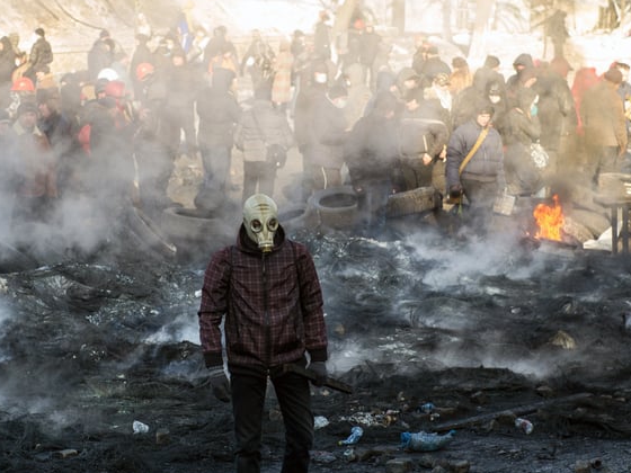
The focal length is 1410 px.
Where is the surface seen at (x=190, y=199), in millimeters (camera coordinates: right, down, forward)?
(-1554, -457, 17589)

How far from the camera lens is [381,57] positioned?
2536 cm

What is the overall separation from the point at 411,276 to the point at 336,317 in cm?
169

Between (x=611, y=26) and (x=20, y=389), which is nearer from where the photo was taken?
(x=20, y=389)

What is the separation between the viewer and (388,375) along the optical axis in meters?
9.83

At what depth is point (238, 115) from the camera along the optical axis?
623 inches

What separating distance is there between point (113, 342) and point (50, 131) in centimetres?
370

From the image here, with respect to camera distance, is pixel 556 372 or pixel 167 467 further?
pixel 556 372

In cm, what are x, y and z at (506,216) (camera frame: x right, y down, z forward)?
(180, -19, 1345)

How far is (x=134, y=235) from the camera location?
537 inches

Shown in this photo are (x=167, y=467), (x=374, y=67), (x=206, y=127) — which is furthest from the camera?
(x=374, y=67)

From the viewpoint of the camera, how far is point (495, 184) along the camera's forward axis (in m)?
13.3

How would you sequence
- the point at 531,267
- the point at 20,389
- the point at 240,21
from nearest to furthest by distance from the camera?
the point at 20,389 < the point at 531,267 < the point at 240,21

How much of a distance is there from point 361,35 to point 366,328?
42.1 ft

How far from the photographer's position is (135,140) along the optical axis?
14.8 metres

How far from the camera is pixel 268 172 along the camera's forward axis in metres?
15.1

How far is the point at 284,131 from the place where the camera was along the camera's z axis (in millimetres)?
15042

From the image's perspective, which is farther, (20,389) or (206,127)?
(206,127)

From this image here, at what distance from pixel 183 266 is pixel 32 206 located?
1553 mm

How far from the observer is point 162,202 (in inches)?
588

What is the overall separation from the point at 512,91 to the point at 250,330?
9021mm

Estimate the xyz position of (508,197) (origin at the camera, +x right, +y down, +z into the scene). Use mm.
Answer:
(1839, -371, 13548)

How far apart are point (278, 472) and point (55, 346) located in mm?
3300
